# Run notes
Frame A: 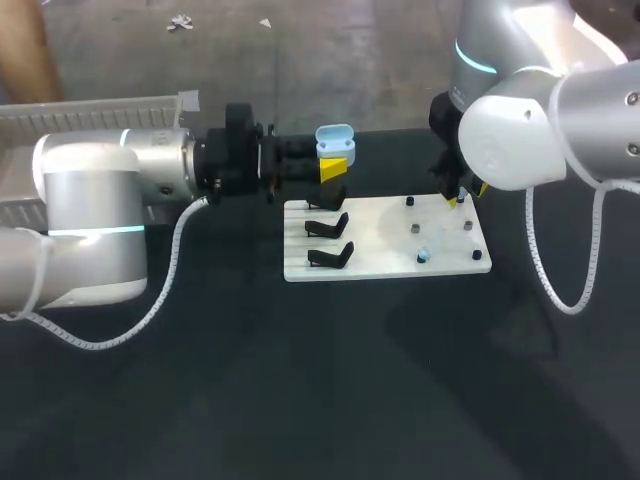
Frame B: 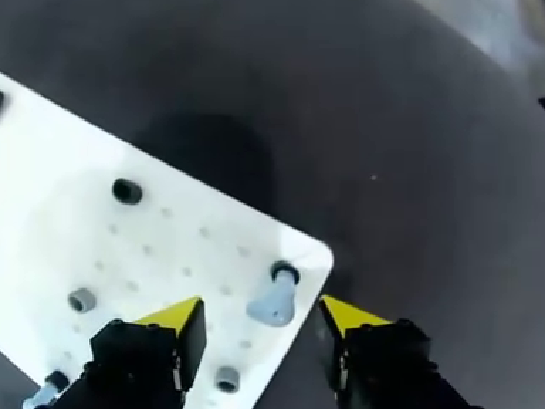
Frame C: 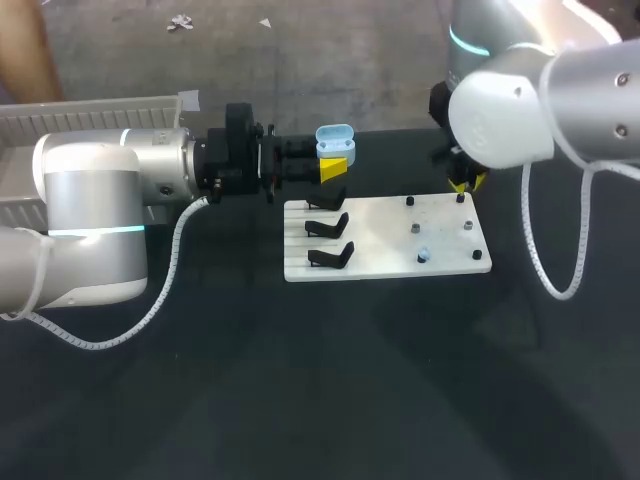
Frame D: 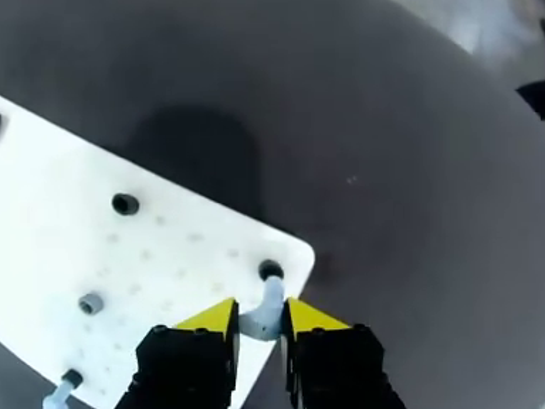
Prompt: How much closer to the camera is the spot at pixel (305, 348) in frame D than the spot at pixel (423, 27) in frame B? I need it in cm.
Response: 6.6 cm

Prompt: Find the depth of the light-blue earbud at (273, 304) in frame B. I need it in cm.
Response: 10.3 cm

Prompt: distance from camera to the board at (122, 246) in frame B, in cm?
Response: 12.8 cm

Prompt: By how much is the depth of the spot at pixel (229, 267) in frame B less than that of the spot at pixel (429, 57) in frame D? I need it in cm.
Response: 3.7 cm

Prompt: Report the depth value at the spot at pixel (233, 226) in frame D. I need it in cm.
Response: 14.9 cm

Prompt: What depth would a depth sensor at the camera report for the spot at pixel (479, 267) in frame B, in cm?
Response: 15.1 cm

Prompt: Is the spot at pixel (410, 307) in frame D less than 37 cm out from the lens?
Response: Yes

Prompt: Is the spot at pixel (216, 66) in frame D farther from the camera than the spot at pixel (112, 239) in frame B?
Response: Yes

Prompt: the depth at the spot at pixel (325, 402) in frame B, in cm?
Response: 13.9 cm

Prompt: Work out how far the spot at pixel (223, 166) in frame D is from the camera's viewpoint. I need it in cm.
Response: 15.4 cm

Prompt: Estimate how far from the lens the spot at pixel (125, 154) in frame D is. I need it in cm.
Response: 14.8 cm

